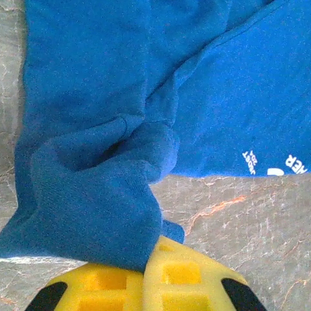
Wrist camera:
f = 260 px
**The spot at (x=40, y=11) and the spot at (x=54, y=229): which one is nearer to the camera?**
The spot at (x=54, y=229)

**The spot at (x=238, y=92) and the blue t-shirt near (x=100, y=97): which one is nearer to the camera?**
The blue t-shirt near (x=100, y=97)

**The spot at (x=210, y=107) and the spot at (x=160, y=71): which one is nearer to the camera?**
The spot at (x=160, y=71)

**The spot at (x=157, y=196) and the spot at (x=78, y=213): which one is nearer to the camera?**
The spot at (x=78, y=213)

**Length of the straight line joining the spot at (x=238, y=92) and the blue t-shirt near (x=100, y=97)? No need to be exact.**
0.15m

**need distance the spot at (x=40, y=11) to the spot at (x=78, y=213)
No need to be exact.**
0.14m

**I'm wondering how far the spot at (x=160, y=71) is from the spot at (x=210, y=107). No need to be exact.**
0.06m

